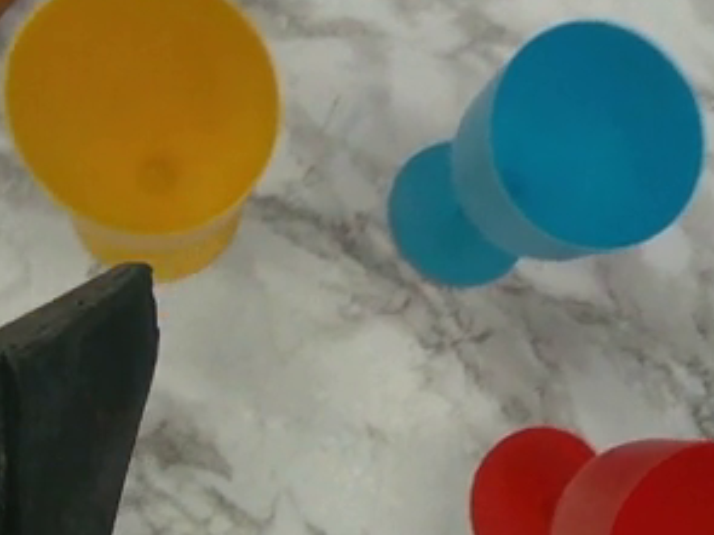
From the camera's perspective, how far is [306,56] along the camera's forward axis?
18.85 inches

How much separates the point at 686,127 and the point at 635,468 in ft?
0.40

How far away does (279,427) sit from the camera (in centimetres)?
45.5

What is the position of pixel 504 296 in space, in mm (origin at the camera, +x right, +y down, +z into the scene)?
(75, 14, 481)

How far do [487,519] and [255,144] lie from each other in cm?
23.3

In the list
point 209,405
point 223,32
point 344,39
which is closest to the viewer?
point 223,32

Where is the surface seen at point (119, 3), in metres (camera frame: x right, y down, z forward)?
(-0.076, -0.085, 0.310)

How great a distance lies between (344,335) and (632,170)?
6.50 inches

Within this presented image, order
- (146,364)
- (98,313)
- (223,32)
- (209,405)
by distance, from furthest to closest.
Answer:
(209,405), (223,32), (146,364), (98,313)

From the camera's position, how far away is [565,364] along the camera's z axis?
0.48 metres

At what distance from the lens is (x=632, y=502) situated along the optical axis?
305 millimetres

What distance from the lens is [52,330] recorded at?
0.390 ft

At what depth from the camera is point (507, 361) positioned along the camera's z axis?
1.566 feet

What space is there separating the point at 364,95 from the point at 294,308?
4.42 inches

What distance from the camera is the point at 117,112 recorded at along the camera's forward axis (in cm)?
37.3

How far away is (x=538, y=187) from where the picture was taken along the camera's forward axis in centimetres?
42.0

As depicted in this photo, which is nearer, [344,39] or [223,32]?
[223,32]

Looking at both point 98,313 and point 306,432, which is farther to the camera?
point 306,432

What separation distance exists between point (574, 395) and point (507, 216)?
184 millimetres

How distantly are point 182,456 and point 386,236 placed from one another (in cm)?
13.6

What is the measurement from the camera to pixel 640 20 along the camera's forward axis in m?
0.52

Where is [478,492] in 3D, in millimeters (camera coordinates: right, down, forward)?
(59, 107, 464)

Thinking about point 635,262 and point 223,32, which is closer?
point 223,32
